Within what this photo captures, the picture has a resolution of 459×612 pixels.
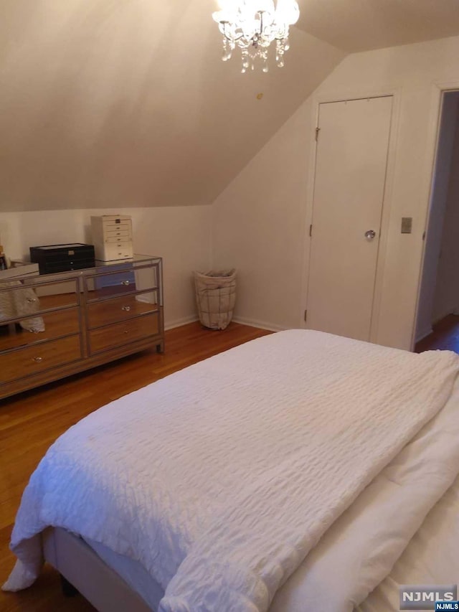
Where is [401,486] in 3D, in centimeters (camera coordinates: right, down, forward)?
(43, 45, 114)

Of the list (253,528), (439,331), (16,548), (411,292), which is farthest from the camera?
(439,331)

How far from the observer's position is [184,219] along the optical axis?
4234mm

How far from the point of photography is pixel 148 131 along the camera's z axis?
306 centimetres

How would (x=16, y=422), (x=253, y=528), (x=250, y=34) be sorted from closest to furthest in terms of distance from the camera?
(x=253, y=528), (x=250, y=34), (x=16, y=422)

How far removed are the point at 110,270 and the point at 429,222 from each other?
7.84ft

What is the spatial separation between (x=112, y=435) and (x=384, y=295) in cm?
271

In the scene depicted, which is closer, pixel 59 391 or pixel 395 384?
pixel 395 384

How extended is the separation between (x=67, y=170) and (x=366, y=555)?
2.85 metres

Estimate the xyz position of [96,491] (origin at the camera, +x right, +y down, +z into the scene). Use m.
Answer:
(-0.35, 0.48, 1.19)

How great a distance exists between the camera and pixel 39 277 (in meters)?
2.80

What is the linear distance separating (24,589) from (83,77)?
2.33 m

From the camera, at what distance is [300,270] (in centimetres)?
394

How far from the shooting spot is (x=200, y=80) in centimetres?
287

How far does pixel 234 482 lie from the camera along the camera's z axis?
43.9 inches

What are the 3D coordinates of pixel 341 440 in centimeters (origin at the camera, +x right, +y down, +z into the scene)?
(32, 38, 129)

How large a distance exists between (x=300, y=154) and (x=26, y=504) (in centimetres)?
323

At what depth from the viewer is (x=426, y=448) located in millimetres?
1289

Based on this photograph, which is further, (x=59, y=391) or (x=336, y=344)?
(x=59, y=391)

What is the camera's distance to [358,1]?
240cm

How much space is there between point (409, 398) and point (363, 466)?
1.57 ft

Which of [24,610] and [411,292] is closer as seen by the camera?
[24,610]

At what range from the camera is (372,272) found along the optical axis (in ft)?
11.6
